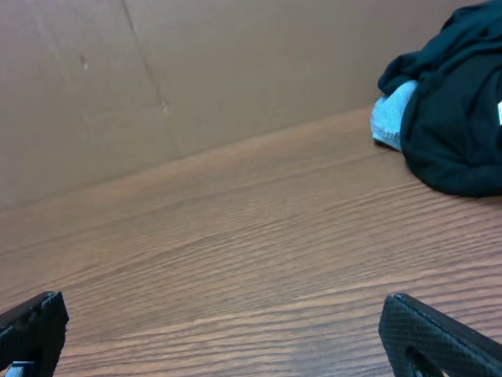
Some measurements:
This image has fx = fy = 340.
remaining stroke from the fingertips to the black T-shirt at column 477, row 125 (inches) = 10.2
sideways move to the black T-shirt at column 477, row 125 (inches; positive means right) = +9.9
